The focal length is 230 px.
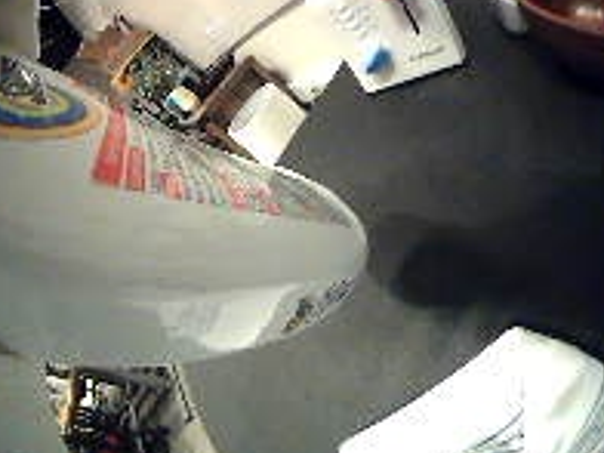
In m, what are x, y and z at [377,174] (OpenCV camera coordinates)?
(0.090, -0.059, 0.262)

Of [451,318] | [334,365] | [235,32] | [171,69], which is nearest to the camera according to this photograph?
[451,318]

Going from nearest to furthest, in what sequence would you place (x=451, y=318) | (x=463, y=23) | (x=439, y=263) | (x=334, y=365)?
1. (x=451, y=318)
2. (x=439, y=263)
3. (x=334, y=365)
4. (x=463, y=23)

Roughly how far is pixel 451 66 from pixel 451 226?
0.223 m

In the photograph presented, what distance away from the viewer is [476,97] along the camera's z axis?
20.1cm

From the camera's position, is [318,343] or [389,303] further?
[318,343]

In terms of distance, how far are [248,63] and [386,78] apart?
33.34 inches

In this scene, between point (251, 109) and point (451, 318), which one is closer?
point (451, 318)

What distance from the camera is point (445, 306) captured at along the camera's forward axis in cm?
17.0

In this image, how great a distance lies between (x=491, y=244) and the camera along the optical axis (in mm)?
160

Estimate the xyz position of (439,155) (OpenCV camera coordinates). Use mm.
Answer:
(147, -68, 217)

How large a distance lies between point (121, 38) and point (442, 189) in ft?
7.227

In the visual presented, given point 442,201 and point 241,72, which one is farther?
point 241,72

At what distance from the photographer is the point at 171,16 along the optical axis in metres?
0.840

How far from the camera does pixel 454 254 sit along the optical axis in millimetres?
179

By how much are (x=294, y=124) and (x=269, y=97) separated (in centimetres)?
14.9

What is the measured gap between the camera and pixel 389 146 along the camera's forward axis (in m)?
0.265

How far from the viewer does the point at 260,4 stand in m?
0.582

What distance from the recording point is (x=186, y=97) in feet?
3.174

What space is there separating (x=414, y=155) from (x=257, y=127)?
65.1cm

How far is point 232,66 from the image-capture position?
962mm

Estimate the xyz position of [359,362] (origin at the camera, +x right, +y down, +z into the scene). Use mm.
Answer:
(51, 123, 196)

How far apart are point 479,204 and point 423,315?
4.16 inches
